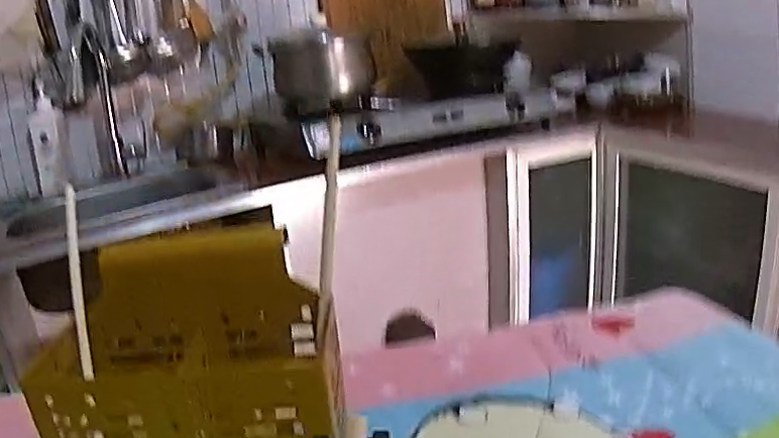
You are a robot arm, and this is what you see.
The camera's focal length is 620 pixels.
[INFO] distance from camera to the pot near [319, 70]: 133.3 cm
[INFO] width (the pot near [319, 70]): 23.2 cm
